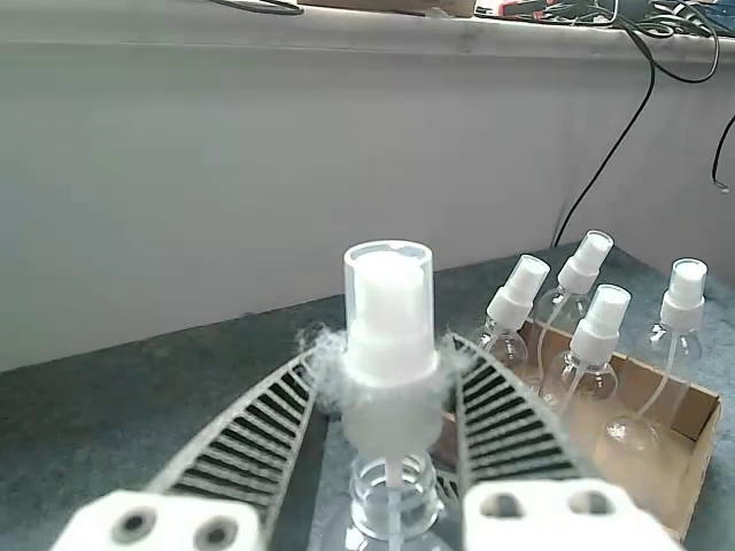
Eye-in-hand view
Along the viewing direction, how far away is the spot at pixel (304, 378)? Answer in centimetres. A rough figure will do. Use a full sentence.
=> Looking through the camera, the spot at pixel (304, 378) is about 12cm away.
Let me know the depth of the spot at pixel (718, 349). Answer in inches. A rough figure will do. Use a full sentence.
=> The estimated depth of the spot at pixel (718, 349) from the camera is 20in.
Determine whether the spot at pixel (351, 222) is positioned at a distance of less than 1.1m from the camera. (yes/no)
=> Yes
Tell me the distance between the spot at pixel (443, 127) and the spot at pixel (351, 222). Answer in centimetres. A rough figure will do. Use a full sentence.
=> Taking depth into account, the spot at pixel (443, 127) and the spot at pixel (351, 222) are 13cm apart.
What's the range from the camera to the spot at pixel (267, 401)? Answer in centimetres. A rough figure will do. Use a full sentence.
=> Along the camera's viewing axis, the spot at pixel (267, 401) is 11cm out.
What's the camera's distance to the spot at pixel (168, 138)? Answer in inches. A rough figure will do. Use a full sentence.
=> The camera sees the spot at pixel (168, 138) at a depth of 16in.
